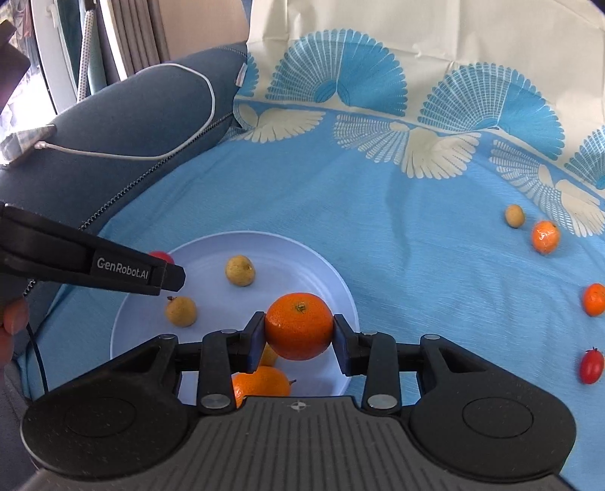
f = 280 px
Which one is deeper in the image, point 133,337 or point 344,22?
Point 344,22.

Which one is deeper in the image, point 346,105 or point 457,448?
Point 346,105.

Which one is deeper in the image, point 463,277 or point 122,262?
Point 463,277.

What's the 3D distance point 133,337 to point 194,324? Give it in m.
~0.055 m.

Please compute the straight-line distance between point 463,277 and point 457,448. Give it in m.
~0.237 m.

